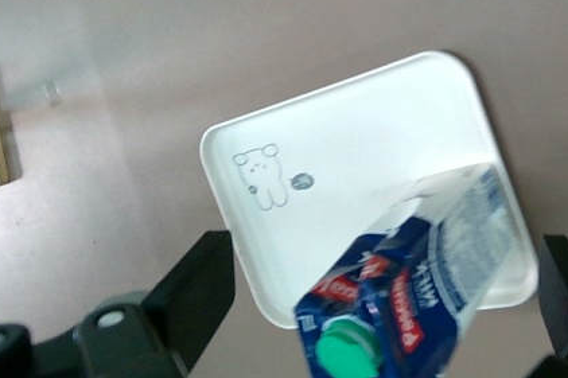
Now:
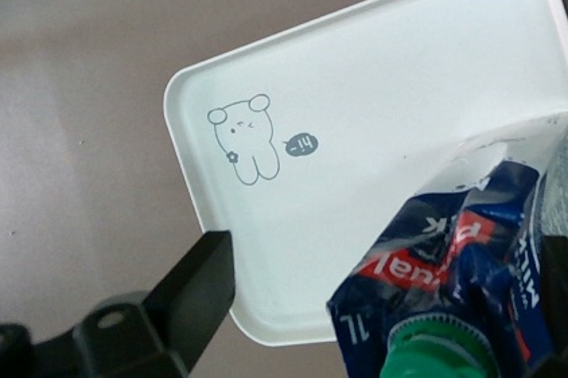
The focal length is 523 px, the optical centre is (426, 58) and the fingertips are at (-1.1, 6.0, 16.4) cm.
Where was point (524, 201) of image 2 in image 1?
[413, 245]
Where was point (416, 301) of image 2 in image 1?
[340, 308]
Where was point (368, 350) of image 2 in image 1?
[314, 337]
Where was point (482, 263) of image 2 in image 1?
[372, 289]
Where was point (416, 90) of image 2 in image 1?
[380, 145]
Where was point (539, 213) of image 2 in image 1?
[440, 246]
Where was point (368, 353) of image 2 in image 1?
[314, 338]
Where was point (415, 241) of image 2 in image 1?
[351, 269]
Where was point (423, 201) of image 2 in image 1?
[364, 239]
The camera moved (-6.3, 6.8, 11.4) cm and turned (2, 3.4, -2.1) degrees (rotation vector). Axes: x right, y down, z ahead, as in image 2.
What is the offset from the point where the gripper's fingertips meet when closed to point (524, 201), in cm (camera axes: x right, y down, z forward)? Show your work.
In image 1: (413, 245)
Lens distortion: small
With the camera's turn undone = (413, 245) rotated by (-2, -3.4, 2.1) degrees = (374, 265)
Parallax in x = 374 - 524 = -150 px
Pixels from centre = 374 - 426 = -52 px
Depth = (focal length * move right - pixels from centre * move ahead) / parallax = (523 * (-6.3) - (-52) * 11.4) / (-150) = (-3294.9 - (-592.8)) / (-150) = -2702.1 / (-150) = 18.0 cm
Right of the camera = (x - centre x) * depth / focal length = (524 - 426) * 18.0 / 523 = 3.4 cm
Down from the camera = (y - centre y) * depth / focal length = (201 - 58) * 18.0 / 523 = 4.9 cm
Offset = (right, down, depth) - fingertips = (3.4, 4.9, 18.0) - (-1.1, 6.0, 16.4) = (4.5, -1.1, 1.6) cm
Between the fingers? no
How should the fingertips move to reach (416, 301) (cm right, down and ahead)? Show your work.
In image 1: (340, 308)
Lens distortion: small
With the camera's turn undone = (340, 308) rotated by (-2, -3.4, 2.1) degrees = (296, 330)
Parallax in x = 296 - 416 = -120 px
Pixels from centre = 296 - 426 = -130 px
Depth = (focal length * move right - pixels from centre * move ahead) / parallax = (523 * (-6.3) - (-130) * 11.4) / (-120) = (-3294.9 - (-1482)) / (-120) = -1812.9 / (-120) = 15.1 cm
Right of the camera = (x - centre x) * depth / focal length = (416 - 426) * 15.1 / 523 = -0.3 cm
Down from the camera = (y - centre y) * depth / focal length = (301 - 58) * 15.1 / 523 = 7.0 cm
Offset = (right, down, depth) - fingertips = (-0.3, 7.0, 15.1) - (-1.1, 6.0, 16.4) = (0.8, 1.0, -1.3) cm
Between the fingers? yes
